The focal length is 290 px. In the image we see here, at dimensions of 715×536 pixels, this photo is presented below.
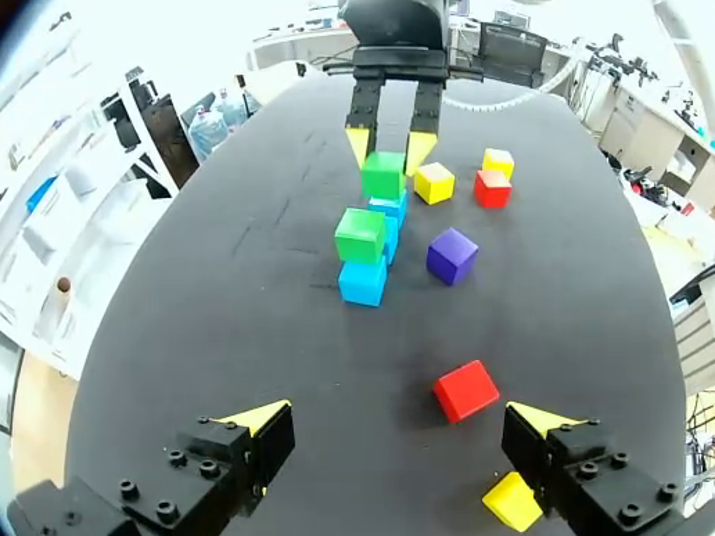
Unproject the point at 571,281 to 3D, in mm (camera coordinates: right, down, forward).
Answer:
(204, 8, 225)

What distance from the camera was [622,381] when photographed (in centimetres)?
15.9

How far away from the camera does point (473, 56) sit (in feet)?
5.152

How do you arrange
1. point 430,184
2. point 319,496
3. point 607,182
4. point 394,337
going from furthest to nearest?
point 607,182 > point 430,184 > point 394,337 > point 319,496

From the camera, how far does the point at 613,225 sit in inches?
10.41

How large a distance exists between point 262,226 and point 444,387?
0.809 ft

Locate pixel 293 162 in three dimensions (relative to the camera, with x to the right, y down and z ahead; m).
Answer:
(-0.091, -0.146, 0.380)

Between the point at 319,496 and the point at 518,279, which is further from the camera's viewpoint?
the point at 518,279

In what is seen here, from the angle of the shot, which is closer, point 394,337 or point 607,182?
point 394,337

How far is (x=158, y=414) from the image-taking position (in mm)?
194

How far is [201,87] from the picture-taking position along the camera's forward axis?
1795 millimetres

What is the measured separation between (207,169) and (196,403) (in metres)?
0.364

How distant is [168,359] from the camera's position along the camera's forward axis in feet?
0.742

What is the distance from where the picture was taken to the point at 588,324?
19.7 centimetres

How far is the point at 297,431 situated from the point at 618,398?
265mm

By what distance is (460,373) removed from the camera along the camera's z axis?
0.545 ft

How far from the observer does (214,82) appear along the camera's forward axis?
6.127 ft

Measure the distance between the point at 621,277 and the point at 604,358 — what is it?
0.358 ft

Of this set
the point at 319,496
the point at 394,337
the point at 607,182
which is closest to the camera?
the point at 319,496

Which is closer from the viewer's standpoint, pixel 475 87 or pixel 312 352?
pixel 312 352

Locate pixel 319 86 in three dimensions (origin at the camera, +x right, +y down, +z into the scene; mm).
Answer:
(-103, -429, 591)

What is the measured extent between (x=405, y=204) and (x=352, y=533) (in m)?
0.285

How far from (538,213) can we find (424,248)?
5.83 inches
